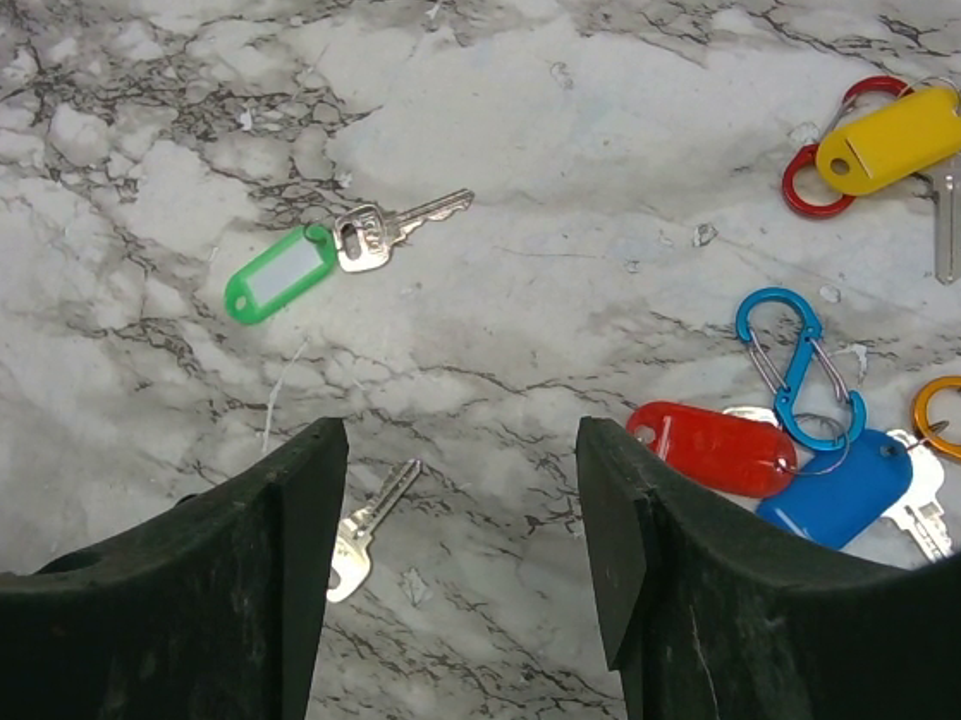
From this camera angle, which side of the yellow-tagged key seen at (x=903, y=138) should you avoid searching to find the green-tagged key seen at (x=299, y=262): right or left? Right
Which way does the yellow-tagged key seen at (x=903, y=138) slide in the picture if it's pulled away from the red-tagged key seen at (x=738, y=456), left or right? Right
Suppose the left side of the image were blacked out. Would the green-tagged key seen at (x=299, y=262) be hidden? Yes
